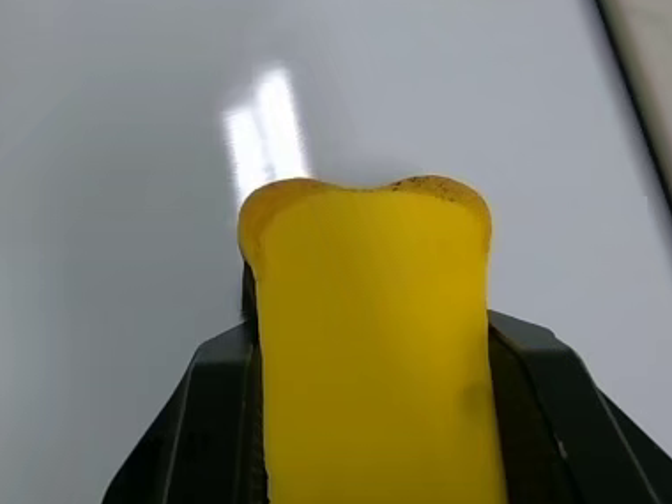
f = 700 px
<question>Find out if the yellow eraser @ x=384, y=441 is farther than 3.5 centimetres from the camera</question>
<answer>yes</answer>
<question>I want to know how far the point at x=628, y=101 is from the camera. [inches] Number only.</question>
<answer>5.2</answer>
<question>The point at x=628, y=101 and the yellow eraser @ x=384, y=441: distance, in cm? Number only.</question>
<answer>8.8</answer>
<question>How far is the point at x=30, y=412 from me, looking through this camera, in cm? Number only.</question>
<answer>10.1</answer>
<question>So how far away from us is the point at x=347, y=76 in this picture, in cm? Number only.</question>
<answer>12.2</answer>
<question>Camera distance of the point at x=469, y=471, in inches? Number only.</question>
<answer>3.0</answer>
